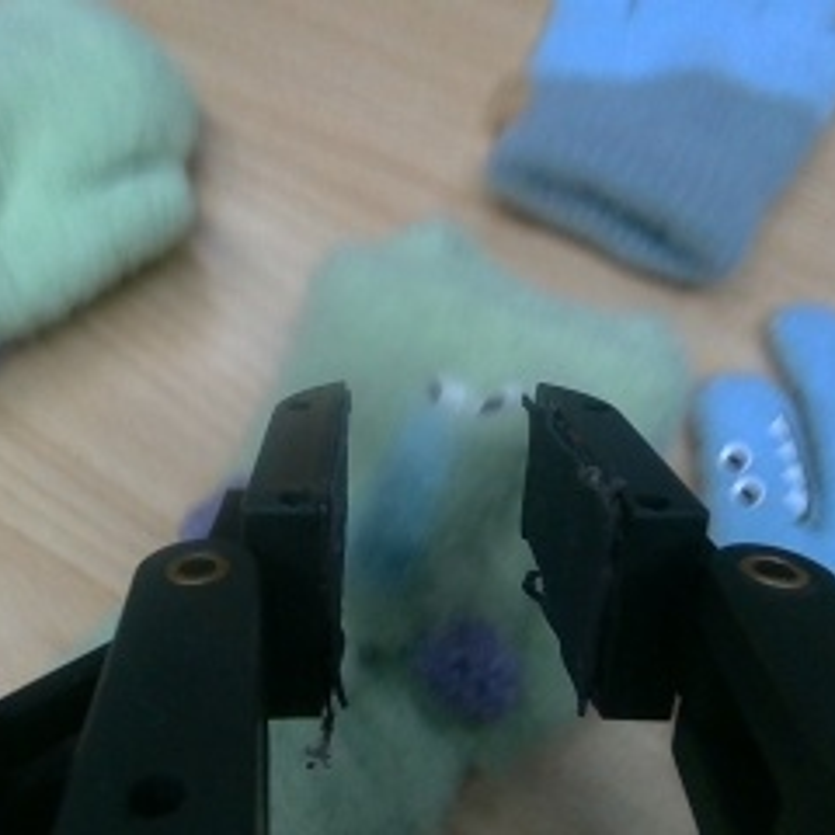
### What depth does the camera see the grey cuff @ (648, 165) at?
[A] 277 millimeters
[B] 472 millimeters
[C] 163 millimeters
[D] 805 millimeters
C

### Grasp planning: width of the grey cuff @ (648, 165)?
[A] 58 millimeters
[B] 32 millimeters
A

